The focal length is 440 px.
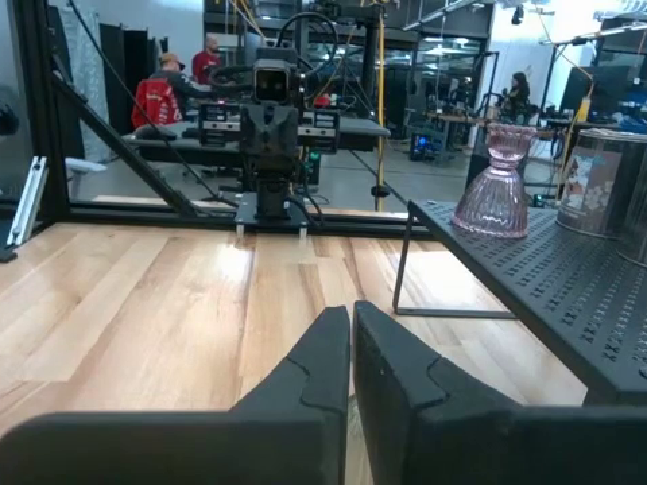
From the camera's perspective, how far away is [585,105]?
154.28 inches

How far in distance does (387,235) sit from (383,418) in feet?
2.37

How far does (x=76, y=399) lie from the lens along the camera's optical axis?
0.34 metres

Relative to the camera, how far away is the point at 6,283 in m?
0.51

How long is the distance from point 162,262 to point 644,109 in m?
4.95

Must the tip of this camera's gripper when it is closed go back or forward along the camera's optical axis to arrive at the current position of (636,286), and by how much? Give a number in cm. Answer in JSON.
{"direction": "forward", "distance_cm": 19.0}

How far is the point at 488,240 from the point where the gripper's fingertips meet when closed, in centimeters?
29.5

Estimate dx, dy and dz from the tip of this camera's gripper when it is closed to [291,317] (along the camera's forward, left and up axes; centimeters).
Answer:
(38.5, 4.3, -6.5)

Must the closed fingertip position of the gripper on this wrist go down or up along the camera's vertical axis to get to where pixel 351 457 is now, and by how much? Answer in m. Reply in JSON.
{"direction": "down", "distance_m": 0.132}

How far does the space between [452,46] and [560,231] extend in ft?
15.48

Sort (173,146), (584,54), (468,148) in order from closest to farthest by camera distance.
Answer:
(173,146), (584,54), (468,148)

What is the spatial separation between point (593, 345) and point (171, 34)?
17.475ft

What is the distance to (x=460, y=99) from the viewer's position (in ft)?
15.17

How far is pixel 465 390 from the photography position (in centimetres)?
6.5

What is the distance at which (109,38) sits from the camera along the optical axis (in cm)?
474.9

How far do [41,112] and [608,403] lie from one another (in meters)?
0.78

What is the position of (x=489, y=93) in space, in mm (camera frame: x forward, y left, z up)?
(4437, -1668, 1493)

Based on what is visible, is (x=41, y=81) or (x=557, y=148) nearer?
(x=41, y=81)

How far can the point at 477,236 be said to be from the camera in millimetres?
382

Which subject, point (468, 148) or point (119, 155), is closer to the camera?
point (119, 155)

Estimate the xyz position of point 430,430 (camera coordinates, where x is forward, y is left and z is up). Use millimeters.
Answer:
(58, -14, -25)

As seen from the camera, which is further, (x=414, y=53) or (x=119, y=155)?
(x=414, y=53)

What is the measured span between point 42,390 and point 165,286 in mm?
207

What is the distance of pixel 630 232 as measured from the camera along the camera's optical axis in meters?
0.36

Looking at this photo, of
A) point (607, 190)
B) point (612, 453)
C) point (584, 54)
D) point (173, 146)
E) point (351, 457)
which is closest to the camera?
point (612, 453)

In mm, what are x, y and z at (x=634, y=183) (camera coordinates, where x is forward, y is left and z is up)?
(383, -268, 51)

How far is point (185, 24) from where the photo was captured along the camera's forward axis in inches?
181.65
